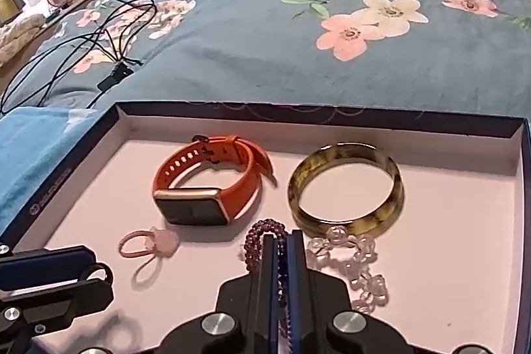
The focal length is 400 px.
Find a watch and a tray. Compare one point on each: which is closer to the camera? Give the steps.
Watch: pixel (183, 206), depth ≈ 21.7 cm
Tray: pixel (455, 259), depth ≈ 16.8 cm
Comparison: 16.8 < 21.7
Closer to the camera: tray
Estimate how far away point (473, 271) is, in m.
0.161
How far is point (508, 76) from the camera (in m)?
0.345
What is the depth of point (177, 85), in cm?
49.7
